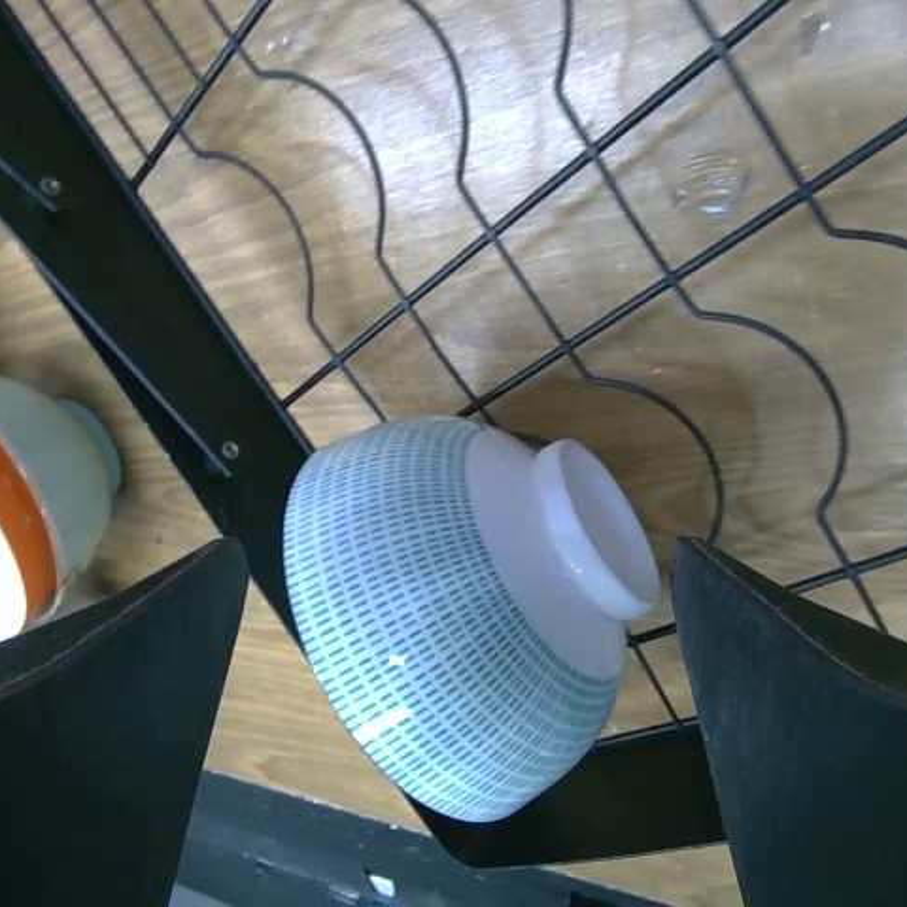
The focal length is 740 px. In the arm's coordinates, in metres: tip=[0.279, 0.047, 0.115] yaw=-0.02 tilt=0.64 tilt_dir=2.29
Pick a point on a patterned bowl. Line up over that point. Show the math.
Patterned bowl: pixel (469, 567)
Spot straight below the gripper: (518, 494)
Gap right in the image ≈ -0.002 m
Gap up in the image ≈ -0.008 m
Image right, in the arm's axes = (cos(yaw), sin(yaw)) = (cos(-0.02), sin(-0.02)) = (1.000, -0.020)
Image up, in the arm's axes = (-sin(yaw), cos(yaw)) = (0.020, 1.000)
Move = gap right * image right + gap up * image up = -0.002 * (1.000, -0.020) + (-0.008) * (0.020, 1.000) = (-0.002, -0.008) m
Target = tip + move = (0.279, 0.047) + (-0.002, -0.008) = (0.277, 0.039) m
Length of the move = sqrt((-0.002)^2 + (-0.008)^2) = 0.008 m
Lined up to begin with (within 0.02 m)? 0.008 < 0.02, so yes
